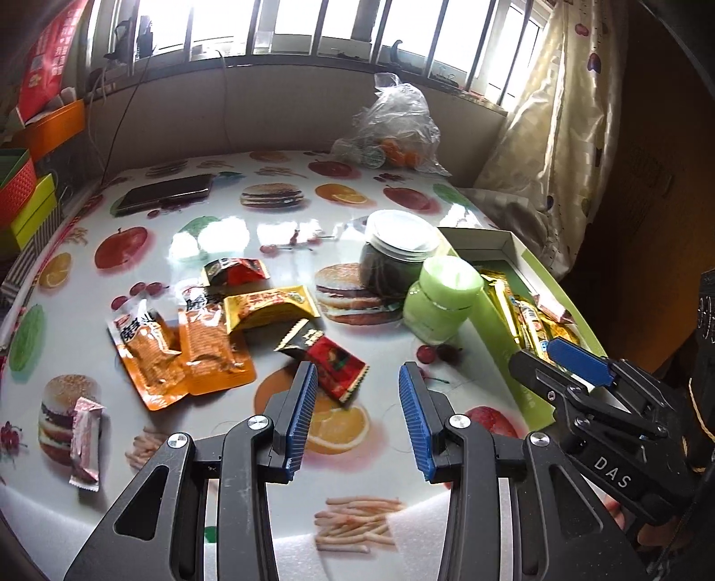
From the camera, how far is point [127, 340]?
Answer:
about 6.7 in
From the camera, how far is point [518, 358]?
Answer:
about 5.5 in
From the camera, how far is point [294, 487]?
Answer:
about 5.6 in
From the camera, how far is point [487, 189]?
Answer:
about 27.6 in
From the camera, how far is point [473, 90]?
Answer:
about 23.7 in
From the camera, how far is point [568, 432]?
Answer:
about 3.2 in
